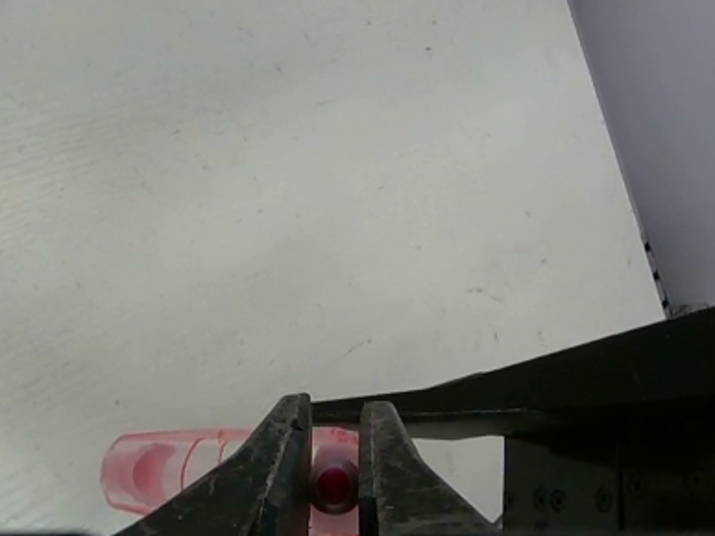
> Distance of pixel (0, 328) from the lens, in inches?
11.5 in.
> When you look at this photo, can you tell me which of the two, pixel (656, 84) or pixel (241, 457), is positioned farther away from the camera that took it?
Pixel (656, 84).
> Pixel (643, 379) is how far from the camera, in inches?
6.5 in.
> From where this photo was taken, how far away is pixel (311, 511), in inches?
5.1 in.
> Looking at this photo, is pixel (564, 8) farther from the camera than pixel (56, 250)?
Yes.
